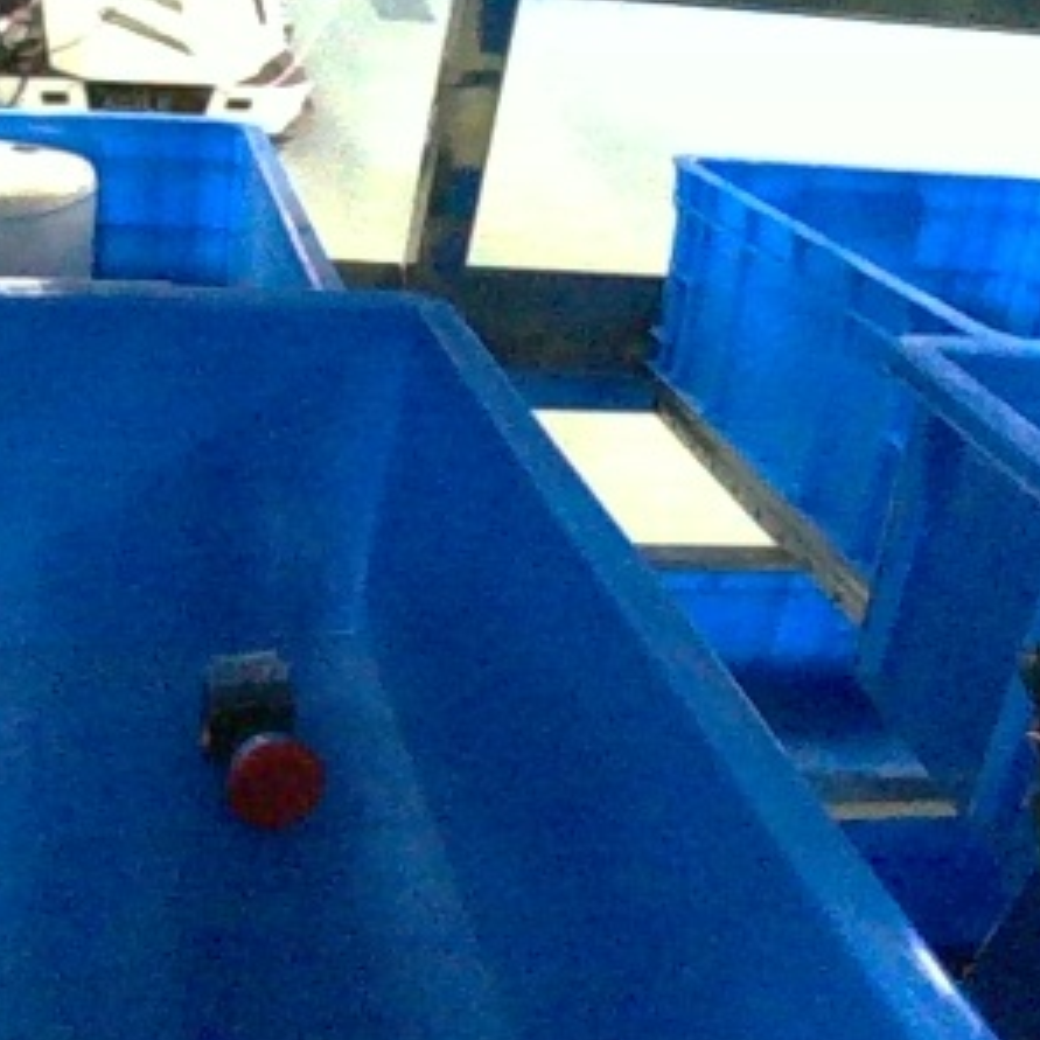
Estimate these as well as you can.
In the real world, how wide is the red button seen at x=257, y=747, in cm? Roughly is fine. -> It measures about 4 cm.
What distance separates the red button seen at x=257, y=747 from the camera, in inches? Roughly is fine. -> The red button seen at x=257, y=747 sits about 21 in away.
